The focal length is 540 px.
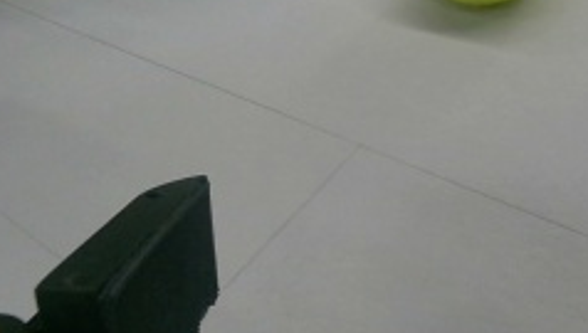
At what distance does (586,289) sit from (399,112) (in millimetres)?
97

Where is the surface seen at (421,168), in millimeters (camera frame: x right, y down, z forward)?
(45, 1, 184)

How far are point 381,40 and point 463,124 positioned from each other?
0.224 feet

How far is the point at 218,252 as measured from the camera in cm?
17.8

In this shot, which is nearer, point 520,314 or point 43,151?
point 520,314

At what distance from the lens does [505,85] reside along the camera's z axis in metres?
0.21

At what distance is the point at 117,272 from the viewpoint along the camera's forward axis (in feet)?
0.23

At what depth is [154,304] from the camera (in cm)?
7.9

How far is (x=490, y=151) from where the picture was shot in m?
0.18

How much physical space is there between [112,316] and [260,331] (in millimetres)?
91

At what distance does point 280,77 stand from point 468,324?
0.14m

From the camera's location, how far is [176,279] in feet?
0.28

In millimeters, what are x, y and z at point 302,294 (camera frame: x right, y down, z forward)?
(3, 38, 159)

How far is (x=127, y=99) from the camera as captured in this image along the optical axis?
0.821ft

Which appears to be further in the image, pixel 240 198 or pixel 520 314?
pixel 240 198

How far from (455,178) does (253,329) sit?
8.2cm

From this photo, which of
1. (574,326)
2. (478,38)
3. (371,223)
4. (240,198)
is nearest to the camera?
(574,326)

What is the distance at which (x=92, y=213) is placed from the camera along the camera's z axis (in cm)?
20.3

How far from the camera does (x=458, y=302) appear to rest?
146mm

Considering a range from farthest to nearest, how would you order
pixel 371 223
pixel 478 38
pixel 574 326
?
pixel 478 38 > pixel 371 223 > pixel 574 326

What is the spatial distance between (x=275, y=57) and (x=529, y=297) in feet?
0.52

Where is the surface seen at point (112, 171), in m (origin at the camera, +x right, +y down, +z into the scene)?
(-0.068, 0.002, 0.218)

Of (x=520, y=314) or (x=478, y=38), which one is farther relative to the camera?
(x=478, y=38)
